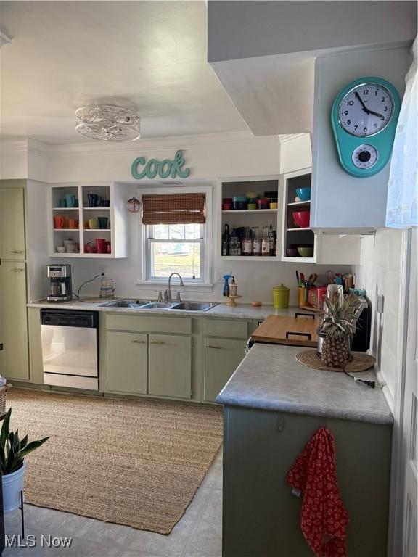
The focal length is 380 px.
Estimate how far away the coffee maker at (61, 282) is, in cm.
397.9
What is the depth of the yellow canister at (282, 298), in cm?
362.1
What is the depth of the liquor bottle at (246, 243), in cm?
367.6
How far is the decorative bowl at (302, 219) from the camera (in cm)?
326.2
